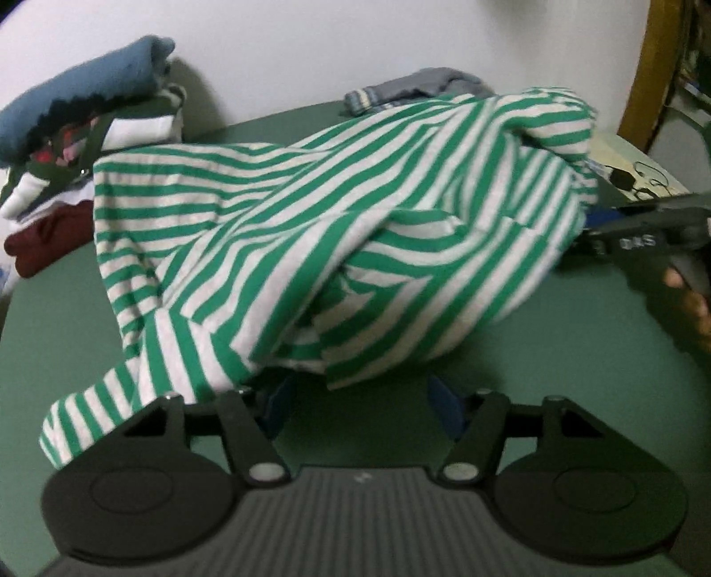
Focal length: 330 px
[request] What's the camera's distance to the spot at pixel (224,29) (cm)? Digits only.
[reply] 33.3
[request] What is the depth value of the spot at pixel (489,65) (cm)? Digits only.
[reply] 55.3
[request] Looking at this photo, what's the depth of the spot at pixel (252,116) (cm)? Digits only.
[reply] 46.1
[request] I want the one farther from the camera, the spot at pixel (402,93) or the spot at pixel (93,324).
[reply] spot at pixel (402,93)
